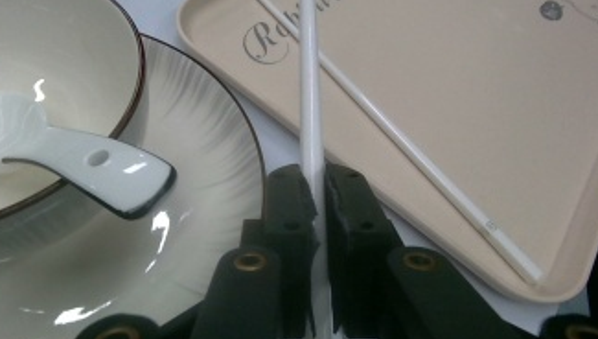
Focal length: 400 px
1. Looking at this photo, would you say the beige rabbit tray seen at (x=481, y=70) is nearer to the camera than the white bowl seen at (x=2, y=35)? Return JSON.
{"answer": false}
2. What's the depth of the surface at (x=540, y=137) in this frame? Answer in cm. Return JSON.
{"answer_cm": 26.2}
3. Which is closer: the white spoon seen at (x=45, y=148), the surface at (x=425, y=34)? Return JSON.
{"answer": "white spoon seen at (x=45, y=148)"}
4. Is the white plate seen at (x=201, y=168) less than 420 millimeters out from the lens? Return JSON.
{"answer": true}
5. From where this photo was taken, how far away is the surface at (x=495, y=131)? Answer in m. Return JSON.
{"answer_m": 0.255}
